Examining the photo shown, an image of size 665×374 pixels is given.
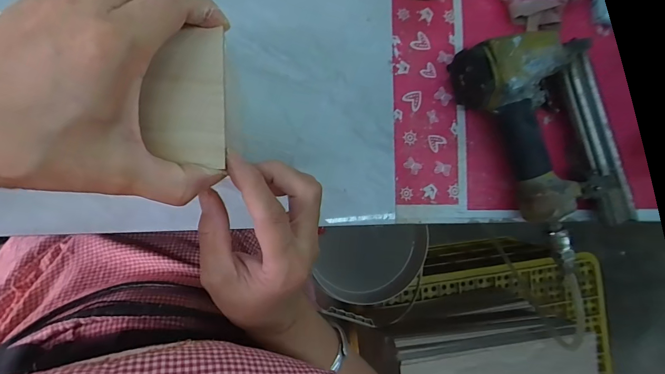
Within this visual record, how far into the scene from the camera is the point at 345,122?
34.4cm

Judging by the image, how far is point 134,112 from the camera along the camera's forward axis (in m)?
0.169

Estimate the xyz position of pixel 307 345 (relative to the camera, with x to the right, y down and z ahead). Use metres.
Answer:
(-0.020, 0.126, 0.268)

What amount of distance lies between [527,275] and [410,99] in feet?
2.184

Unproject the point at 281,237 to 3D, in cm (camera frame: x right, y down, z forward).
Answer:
(-3.1, 3.1, 20.6)

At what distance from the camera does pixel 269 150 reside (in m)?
0.331

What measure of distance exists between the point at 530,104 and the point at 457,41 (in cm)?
10.8

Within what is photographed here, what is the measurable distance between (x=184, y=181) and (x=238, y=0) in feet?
0.778

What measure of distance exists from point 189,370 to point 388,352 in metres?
0.434

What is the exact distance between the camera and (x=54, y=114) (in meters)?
0.146

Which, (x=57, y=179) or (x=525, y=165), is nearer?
(x=57, y=179)

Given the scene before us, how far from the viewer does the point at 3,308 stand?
1.048ft

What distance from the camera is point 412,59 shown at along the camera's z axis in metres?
0.374

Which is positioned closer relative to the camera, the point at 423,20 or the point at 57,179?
the point at 57,179

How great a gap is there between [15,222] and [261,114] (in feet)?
0.755

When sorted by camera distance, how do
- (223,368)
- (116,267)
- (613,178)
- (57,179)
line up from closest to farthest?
(57,179) < (223,368) < (116,267) < (613,178)

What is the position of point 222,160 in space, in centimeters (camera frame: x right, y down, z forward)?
(-6.6, -1.6, 20.2)

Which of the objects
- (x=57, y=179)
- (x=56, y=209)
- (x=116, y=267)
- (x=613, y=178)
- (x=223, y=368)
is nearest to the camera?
(x=57, y=179)

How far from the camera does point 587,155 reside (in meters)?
0.362

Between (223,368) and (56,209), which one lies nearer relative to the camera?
(223,368)

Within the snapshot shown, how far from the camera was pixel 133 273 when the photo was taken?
1.106ft

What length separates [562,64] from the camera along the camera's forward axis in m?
0.344

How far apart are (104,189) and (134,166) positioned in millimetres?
18
